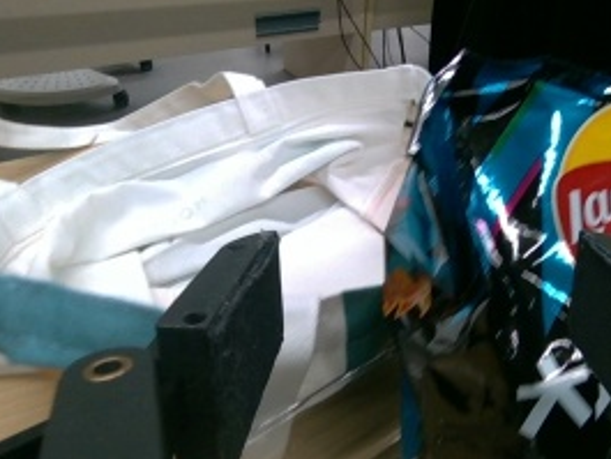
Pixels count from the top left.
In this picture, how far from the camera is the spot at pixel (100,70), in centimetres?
194.2 centimetres
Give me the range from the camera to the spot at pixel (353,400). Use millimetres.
269 millimetres
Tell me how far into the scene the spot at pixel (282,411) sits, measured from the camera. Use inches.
7.2 inches
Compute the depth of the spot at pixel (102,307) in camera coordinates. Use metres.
0.183 metres
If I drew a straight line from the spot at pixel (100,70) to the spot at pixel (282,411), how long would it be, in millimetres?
2012 millimetres
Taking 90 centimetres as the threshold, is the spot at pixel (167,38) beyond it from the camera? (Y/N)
Y
